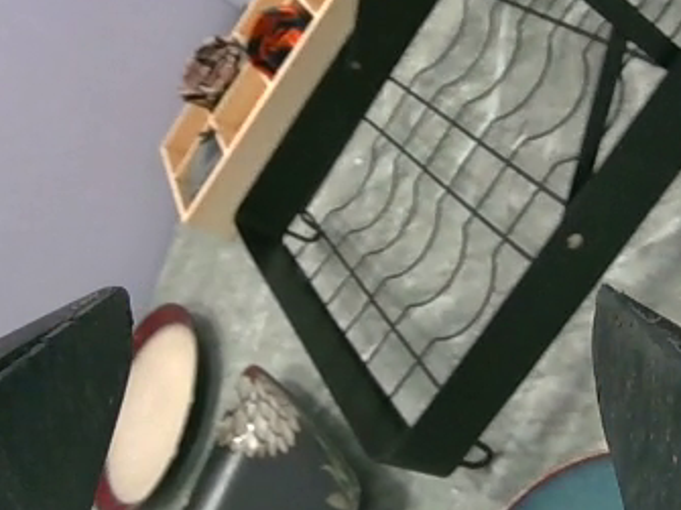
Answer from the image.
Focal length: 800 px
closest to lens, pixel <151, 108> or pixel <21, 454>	pixel <21, 454>
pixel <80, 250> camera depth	89.9 cm
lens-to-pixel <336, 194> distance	64.3 cm
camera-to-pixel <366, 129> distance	64.0 cm
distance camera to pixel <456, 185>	53.7 cm
